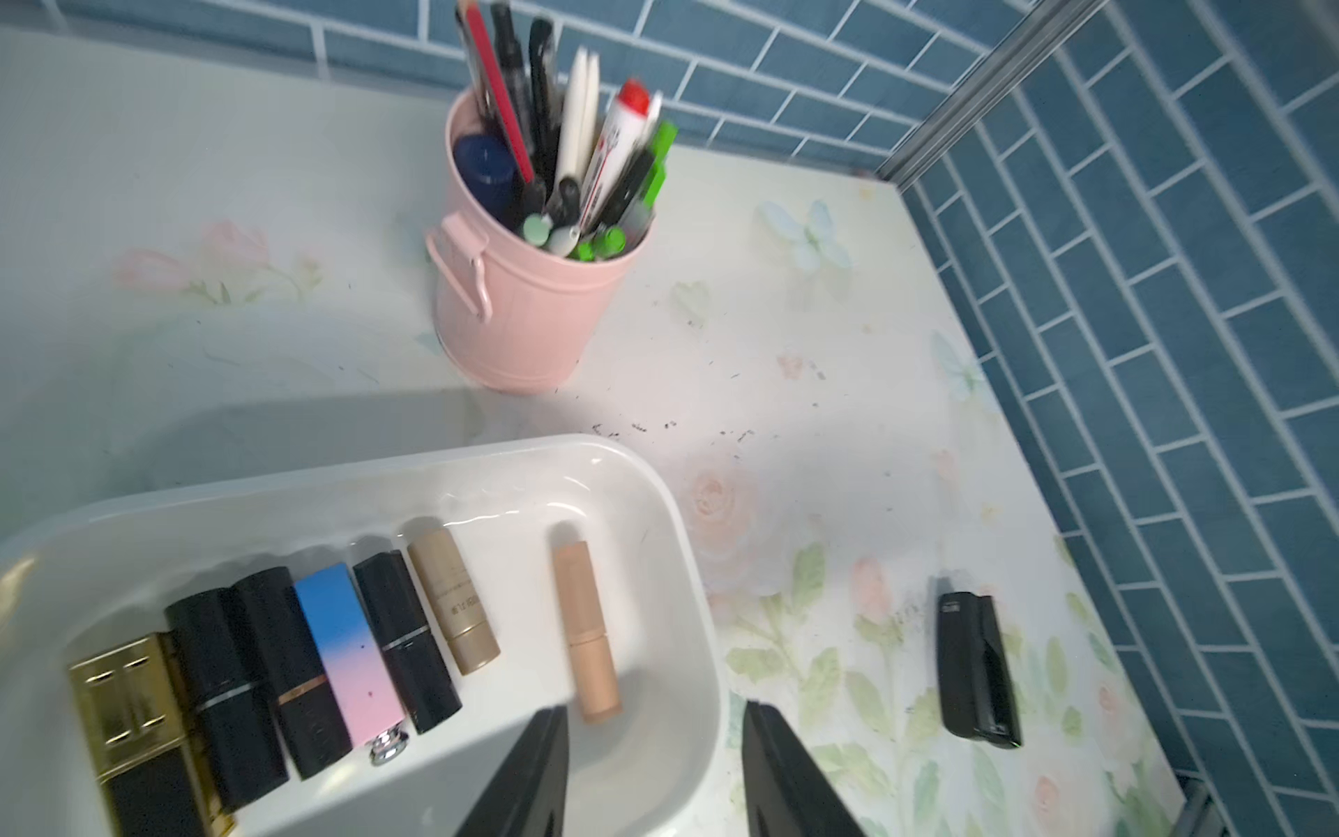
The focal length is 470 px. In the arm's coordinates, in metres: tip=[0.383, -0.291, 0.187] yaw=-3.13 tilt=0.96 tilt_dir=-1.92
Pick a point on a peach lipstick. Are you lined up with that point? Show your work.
Peach lipstick: pixel (586, 629)
Going straight down, the gripper lands at: (498, 685)
Gap right in the picture ≈ 0.039 m
Gap up in the picture ≈ 0.026 m
Picture right, in the arm's axes = (cos(yaw), sin(yaw)) = (cos(-3.13), sin(-3.13)) = (-1.000, -0.012)
Picture up, in the arm's axes = (-sin(yaw), cos(yaw)) = (0.012, -1.000)
Move = gap right × picture right + gap up × picture up = 0.039 × (-1.000, -0.012) + 0.026 × (0.012, -1.000) = (-0.039, -0.026) m
Goal = tip + move = (0.383, -0.291) + (-0.039, -0.026) = (0.344, -0.317) m
Distance to move = √((-0.039)² + (-0.026)²) = 0.047 m
Lined up (within 0.02 m)? 0.047 ≥ 0.02, so no
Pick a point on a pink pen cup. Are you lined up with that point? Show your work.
Pink pen cup: pixel (522, 311)
Going straight down, the gripper lands at: (498, 685)
Gap right in the picture ≈ -0.022 m, after correcting for the viewing angle (in raw pixels, the point is right of the landing spot)
Gap up in the picture ≈ 0.151 m
Picture right, in the arm's axes = (cos(yaw), sin(yaw)) = (cos(-3.13), sin(-3.13)) = (-1.000, -0.012)
Picture up, in the arm's axes = (-sin(yaw), cos(yaw)) = (0.012, -1.000)
Move = gap right × picture right + gap up × picture up = -0.022 × (-1.000, -0.012) + 0.151 × (0.012, -1.000) = (0.024, -0.151) m
Goal = tip + move = (0.383, -0.291) + (0.024, -0.151) = (0.407, -0.442) m
Distance to move = √(0.024² + (-0.151)²) = 0.153 m
Lined up (within 0.02 m)? 0.153 ≥ 0.02, so no
